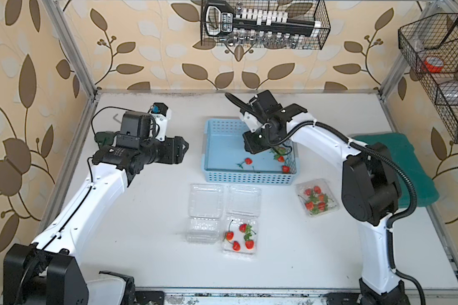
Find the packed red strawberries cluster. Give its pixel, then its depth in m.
(317, 203), 0.925 m
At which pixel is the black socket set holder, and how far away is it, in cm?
(248, 27), 86.7 cm
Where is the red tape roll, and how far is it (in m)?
(435, 69), 0.842 m
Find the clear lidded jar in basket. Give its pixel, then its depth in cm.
(447, 91), 73.5 cm
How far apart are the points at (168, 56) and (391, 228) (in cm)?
88.7
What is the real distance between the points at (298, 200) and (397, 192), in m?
0.381
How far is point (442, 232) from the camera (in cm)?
92.5
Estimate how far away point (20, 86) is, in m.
0.847
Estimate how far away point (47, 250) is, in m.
0.423
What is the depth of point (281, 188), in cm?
95.3
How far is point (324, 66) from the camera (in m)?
1.190
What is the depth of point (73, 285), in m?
0.421
